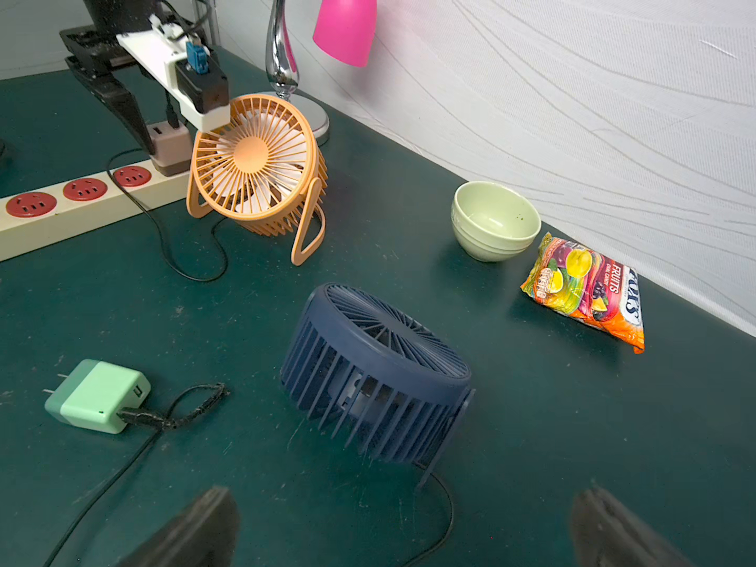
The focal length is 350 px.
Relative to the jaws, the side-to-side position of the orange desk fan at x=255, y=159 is 15 centimetres to the left.
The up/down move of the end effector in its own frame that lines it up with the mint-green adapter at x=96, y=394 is 8 centimetres down.
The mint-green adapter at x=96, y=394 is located 28 centimetres from the end effector's fingertips.
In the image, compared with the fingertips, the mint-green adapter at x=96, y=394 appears higher.
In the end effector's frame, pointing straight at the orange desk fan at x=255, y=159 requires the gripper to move up.
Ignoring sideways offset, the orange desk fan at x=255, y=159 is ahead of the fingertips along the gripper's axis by 34 centimetres.
